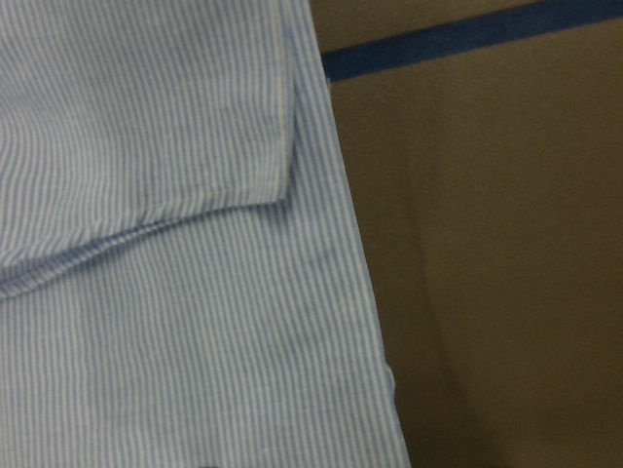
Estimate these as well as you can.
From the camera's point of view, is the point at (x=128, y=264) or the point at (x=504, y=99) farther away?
the point at (x=128, y=264)

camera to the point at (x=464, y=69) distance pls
142 millimetres

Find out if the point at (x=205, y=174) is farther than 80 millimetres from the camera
yep

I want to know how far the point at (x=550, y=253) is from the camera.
142 millimetres

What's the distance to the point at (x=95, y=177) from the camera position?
162 millimetres

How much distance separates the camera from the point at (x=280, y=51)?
145 millimetres

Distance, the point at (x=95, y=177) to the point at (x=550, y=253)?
157 millimetres

